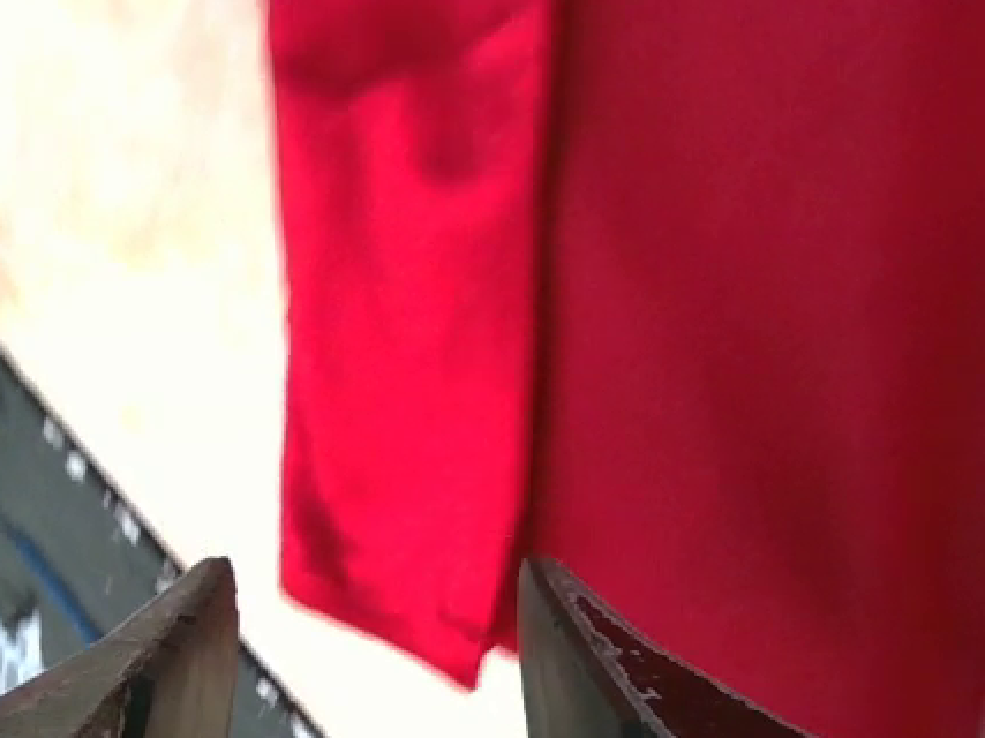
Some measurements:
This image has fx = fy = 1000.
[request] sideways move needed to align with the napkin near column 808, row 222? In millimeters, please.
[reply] right: 65
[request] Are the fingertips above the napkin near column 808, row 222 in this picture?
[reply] no
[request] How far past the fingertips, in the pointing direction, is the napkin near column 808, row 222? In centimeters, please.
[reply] 4.0
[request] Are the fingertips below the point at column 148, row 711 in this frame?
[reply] no
